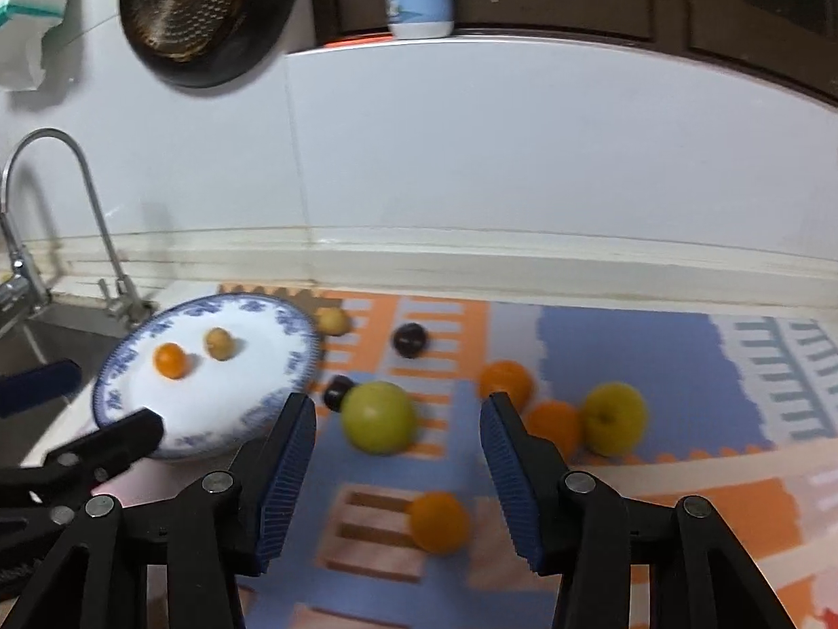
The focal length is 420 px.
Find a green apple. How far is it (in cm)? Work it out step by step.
Position in the image: (378, 418)
Endpoints: (340, 418), (420, 418)
Span in the image = 420 − 340 = 80 px
Real span ≈ 5.0 cm
Distance from the camera = focal length × real span / span in the image = 420 × 5.0 / 80 = 26.2 cm
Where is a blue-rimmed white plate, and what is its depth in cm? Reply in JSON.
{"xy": [256, 386], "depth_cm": 31.4}
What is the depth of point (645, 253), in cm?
37.3
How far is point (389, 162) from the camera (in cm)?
38.5
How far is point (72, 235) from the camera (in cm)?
52.5
